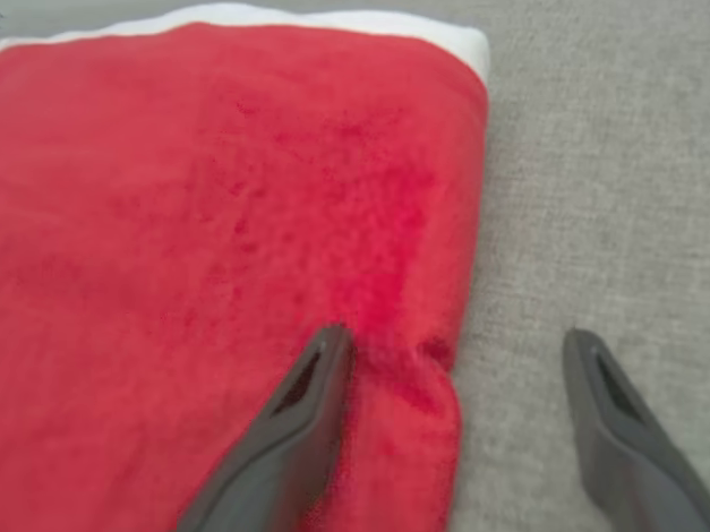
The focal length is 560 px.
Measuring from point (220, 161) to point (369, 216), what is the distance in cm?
3.2

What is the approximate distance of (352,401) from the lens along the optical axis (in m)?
0.09

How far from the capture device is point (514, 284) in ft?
0.35

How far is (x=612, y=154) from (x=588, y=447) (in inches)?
2.93

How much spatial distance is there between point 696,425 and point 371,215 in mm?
70

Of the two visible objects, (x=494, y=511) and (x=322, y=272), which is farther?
(x=322, y=272)

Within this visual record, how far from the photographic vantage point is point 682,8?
15.9cm

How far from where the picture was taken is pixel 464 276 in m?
0.10

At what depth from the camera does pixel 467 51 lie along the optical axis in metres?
0.13

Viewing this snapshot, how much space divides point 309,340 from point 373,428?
0.02 meters

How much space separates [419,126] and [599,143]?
0.149 ft

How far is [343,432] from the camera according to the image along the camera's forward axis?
9.0 cm

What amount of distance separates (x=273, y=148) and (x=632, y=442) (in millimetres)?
87

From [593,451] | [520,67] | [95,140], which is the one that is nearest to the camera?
[593,451]

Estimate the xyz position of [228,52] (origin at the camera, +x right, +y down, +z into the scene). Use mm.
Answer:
(-27, -47, 132)

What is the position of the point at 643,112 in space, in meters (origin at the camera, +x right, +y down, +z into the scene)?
(0.070, -0.038, 0.128)

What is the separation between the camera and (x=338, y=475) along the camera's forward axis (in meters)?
0.09

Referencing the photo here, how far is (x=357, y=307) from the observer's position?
0.340ft

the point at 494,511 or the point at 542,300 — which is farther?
the point at 542,300

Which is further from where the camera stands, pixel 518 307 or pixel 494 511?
pixel 518 307

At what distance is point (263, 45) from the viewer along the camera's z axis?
0.13 m

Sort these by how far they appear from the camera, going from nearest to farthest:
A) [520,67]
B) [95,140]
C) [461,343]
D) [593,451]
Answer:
[593,451] < [461,343] < [95,140] < [520,67]

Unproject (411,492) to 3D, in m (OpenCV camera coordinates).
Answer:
(0.008, 0.035, 0.082)
